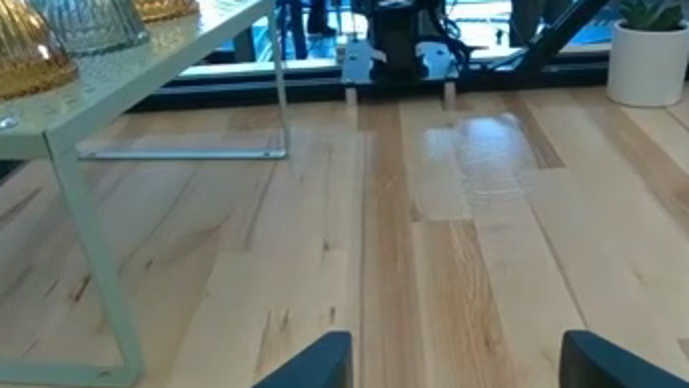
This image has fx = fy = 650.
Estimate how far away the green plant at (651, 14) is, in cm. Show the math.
Physical size: about 6.4 cm
Endpoints: (619, 9), (682, 19)
Size in the image = sqrt((682 - 619)^2 + (19 - 9)^2) = 64 px
Depth = focal length * physical size / size in the image = 650 * 6.4 / 64 = 65.0 cm
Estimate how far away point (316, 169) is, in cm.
57.6
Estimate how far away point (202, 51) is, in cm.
40.1
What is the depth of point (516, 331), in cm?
36.3
